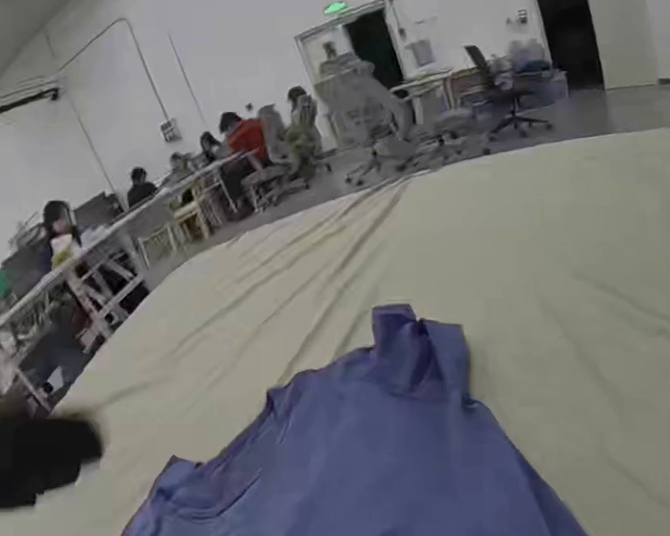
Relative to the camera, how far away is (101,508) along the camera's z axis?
0.52m

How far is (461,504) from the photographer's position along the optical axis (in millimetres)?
285

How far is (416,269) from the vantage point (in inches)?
27.32

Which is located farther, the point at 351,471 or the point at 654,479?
the point at 351,471

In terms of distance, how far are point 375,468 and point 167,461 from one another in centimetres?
32.0

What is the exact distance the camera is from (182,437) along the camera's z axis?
1.858ft

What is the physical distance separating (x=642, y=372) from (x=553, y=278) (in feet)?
0.69

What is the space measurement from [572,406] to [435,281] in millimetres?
325

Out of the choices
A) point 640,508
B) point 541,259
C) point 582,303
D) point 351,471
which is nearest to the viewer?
point 640,508

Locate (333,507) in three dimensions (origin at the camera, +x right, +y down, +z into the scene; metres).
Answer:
(-0.010, 0.199, 0.337)

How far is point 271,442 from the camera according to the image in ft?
1.50

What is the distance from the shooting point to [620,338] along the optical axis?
0.37 m

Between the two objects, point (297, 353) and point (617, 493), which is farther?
point (297, 353)

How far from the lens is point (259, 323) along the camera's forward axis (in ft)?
2.52

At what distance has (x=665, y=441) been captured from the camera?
0.817 ft

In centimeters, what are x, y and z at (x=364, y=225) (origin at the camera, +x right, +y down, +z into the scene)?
(6.4, -9.5, 100.2)

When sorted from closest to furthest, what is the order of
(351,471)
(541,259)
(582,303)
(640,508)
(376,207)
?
(640,508)
(351,471)
(582,303)
(541,259)
(376,207)

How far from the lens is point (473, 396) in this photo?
1.285ft

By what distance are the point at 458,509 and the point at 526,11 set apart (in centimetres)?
667.7

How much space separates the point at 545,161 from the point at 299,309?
70.6 centimetres

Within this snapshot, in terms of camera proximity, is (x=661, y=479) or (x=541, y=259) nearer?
(x=661, y=479)

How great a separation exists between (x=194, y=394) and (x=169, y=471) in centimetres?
16.9

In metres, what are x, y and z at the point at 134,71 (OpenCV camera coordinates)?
(-3.551, -3.487, 6.910)
